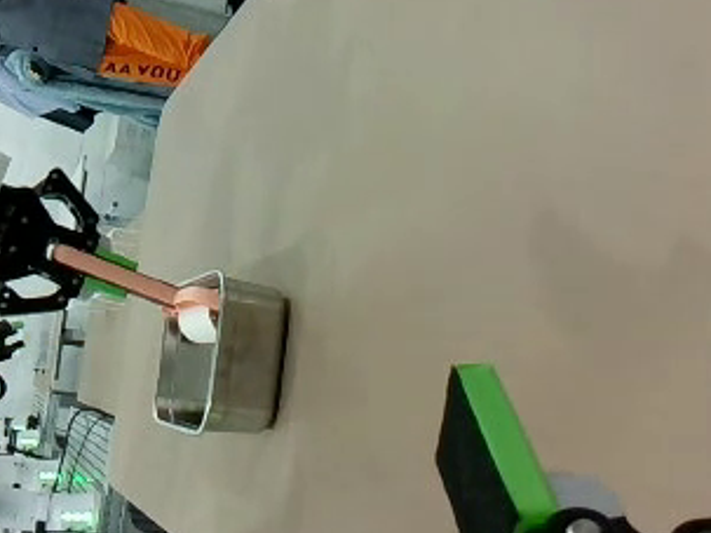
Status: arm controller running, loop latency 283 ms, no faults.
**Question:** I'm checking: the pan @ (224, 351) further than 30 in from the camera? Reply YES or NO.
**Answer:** NO

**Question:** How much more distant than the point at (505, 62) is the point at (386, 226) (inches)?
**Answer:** 3.9

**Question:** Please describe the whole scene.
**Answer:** A black robot gripper with green fingertips holds a pink-handled tool with a white end at a rectangular metal container on a wide beige surface. Another green and black finger reaches in from the bottom edge. A cluttered room with a bright orange item and some blue fabric is visible on the left.

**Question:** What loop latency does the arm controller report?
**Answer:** 283 ms

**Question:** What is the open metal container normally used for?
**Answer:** It is normally used for holding food or other small items.

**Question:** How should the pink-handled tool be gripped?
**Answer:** Firmly, around the handle.

